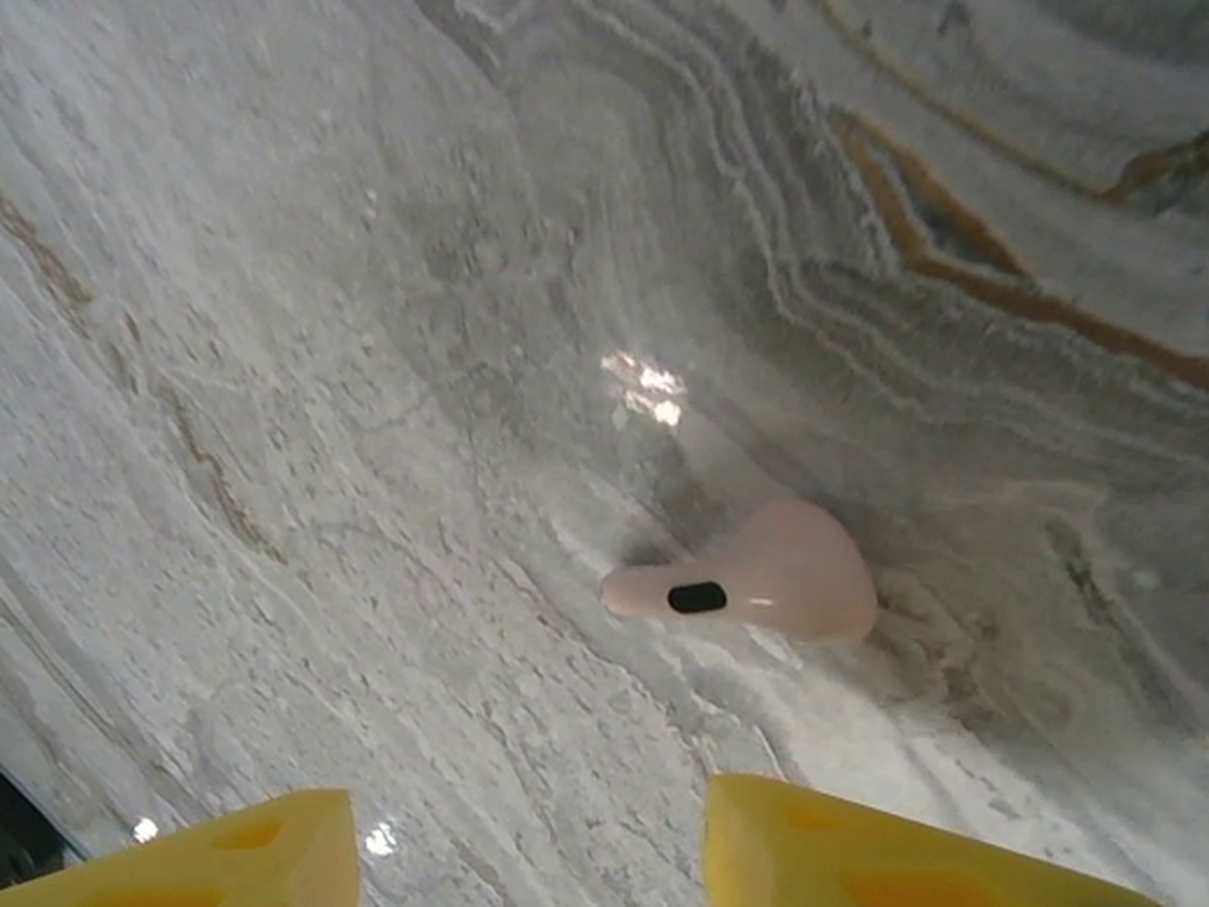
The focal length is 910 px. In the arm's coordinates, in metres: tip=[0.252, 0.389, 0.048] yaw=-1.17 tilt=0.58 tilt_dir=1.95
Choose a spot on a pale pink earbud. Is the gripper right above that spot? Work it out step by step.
Pale pink earbud: at (790, 576)
Going straight down, the gripper lands at: (660, 665)
Error right in the image ≈ 0.018 m
Error up in the image ≈ 0.024 m
Image right, in the arm's axes = (cos(yaw), sin(yaw)) = (cos(-1.17), sin(-1.17)) = (0.390, -0.921)
Image up, in the arm's axes = (-sin(yaw), cos(yaw)) = (0.921, 0.390)
Move = error right × image right + error up × image up = 0.018 × (0.390, -0.921) + 0.024 × (0.921, 0.390) = (0.029, -0.007) m
Goal = tip + move = (0.252, 0.389) + (0.029, -0.007) = (0.281, 0.382) m
Length of the move = √(0.029² + (-0.007)²) = 0.030 m
Lined up (within 0.02 m)? 0.030 ≥ 0.02, so no
